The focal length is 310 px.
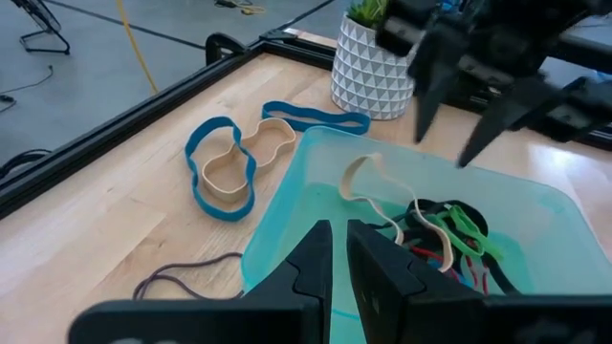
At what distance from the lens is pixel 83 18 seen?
286.5cm

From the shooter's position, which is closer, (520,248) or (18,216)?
(18,216)

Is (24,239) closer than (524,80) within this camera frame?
No

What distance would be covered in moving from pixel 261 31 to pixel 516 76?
342.0 centimetres

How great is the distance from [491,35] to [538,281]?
0.740ft

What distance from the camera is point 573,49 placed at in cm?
81.6

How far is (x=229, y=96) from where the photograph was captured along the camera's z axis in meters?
0.46

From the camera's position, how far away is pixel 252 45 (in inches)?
23.04

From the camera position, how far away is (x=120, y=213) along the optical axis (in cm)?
27.9

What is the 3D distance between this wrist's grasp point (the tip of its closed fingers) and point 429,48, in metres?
0.19

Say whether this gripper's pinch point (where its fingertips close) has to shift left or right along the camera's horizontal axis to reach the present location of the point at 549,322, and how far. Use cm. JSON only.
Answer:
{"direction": "right", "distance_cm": 1.8}

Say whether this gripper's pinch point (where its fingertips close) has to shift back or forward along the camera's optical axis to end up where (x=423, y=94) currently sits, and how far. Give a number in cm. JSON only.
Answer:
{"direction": "forward", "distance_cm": 12.4}

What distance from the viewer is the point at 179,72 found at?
7.690ft

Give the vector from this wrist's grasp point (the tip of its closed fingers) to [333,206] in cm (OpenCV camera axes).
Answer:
(1.5, 1.4, 21.1)

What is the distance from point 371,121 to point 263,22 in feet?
11.48

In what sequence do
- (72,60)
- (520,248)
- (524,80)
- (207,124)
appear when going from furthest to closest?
(72,60) > (207,124) > (520,248) > (524,80)

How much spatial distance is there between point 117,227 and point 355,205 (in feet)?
0.73

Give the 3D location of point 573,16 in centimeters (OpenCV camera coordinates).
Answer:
(16.7, -10.0, 19.4)

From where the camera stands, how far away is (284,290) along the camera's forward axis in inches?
2.38

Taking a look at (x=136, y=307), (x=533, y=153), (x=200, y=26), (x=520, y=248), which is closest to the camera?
(x=136, y=307)

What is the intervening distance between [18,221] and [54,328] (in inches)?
4.46

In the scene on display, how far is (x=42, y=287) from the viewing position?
0.22 metres

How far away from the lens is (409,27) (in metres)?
0.24

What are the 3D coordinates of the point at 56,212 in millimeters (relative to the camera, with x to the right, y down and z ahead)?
(-221, 33, 269)

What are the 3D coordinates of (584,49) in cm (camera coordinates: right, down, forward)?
(72.2, -33.0, 80.3)

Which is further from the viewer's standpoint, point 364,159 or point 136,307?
point 364,159

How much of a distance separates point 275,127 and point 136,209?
19.4 cm
